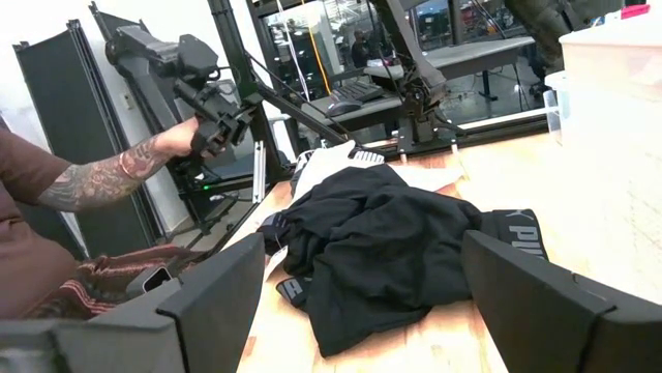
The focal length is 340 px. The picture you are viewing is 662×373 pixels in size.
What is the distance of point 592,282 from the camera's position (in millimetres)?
72

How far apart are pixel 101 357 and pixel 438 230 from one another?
0.339 metres

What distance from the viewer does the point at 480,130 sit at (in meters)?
0.752

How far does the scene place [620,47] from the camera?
0.516 ft

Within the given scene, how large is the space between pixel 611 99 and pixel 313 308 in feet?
0.940

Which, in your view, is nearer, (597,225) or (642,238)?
(642,238)

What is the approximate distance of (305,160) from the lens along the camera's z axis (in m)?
0.722

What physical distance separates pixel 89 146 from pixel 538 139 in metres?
2.280

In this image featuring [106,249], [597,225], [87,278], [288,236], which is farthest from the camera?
[106,249]

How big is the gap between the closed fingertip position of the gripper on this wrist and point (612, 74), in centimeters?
15.8

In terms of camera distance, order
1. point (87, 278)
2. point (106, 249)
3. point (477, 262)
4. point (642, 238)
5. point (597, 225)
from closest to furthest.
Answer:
point (477, 262), point (642, 238), point (597, 225), point (87, 278), point (106, 249)

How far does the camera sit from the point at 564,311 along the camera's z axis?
0.218 feet

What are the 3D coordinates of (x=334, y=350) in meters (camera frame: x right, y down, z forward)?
(-0.005, 0.147, 0.307)

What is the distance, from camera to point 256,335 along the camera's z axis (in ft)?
1.168

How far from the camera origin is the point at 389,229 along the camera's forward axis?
350 mm

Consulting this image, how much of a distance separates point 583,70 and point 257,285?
0.708ft

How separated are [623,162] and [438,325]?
0.200m

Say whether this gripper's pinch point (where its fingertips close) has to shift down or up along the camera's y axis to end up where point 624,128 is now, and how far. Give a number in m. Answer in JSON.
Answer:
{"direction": "up", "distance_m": 0.048}

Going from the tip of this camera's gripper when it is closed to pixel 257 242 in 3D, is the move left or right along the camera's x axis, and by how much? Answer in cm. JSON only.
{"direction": "left", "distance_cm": 3.5}

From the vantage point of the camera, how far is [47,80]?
188.3cm

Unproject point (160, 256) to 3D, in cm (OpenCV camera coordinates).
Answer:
(-35.0, 13.2, 65.6)

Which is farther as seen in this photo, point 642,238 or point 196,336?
point 642,238

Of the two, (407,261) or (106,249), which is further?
(106,249)

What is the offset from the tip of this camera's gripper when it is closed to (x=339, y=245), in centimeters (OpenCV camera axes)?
(-1.1, 4.0, 24.2)

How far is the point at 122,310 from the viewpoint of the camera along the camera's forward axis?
6.1 centimetres

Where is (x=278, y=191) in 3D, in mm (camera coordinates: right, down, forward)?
(-139, 6, 767)

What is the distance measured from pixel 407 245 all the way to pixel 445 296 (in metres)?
0.061
